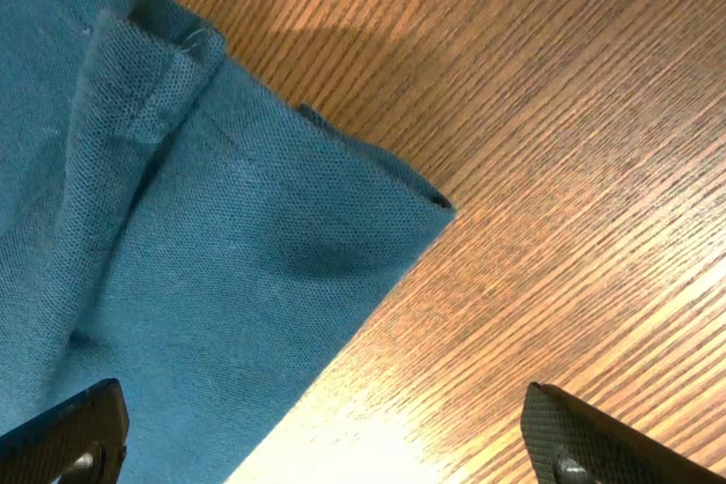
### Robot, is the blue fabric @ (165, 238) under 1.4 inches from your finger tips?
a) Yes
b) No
b)

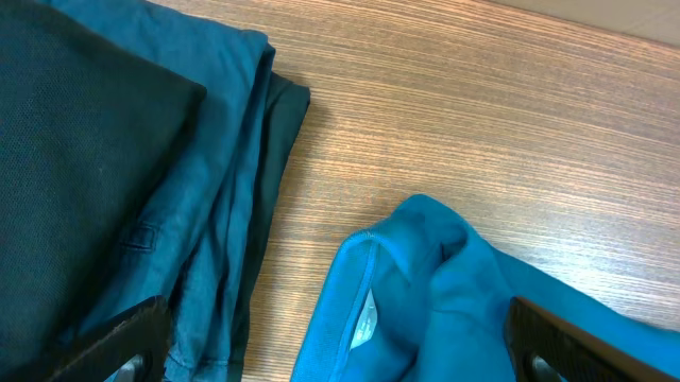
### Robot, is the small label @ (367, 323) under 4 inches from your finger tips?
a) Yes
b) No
b)

